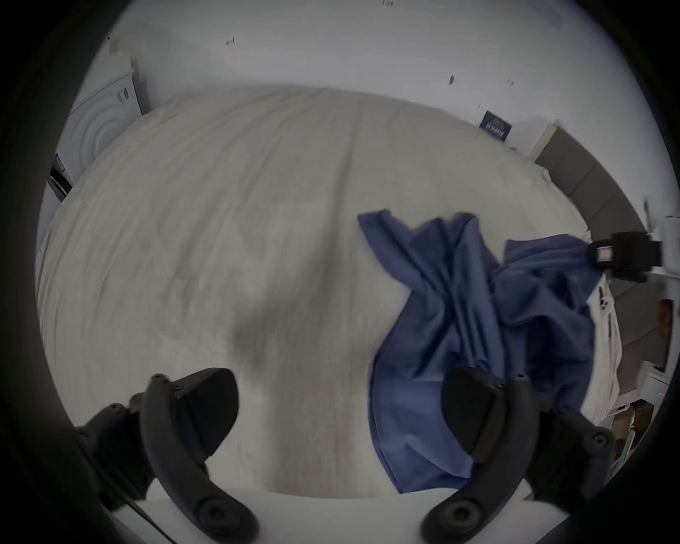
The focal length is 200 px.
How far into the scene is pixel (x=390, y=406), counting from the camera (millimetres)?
134 millimetres
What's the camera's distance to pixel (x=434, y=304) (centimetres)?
16.9 centimetres
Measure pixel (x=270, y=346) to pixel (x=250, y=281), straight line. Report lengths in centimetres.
6.0 centimetres
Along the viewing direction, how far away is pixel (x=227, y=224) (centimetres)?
18.9 centimetres
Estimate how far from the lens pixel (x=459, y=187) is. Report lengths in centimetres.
28.8 centimetres
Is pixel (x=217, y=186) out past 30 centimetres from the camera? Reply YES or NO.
NO
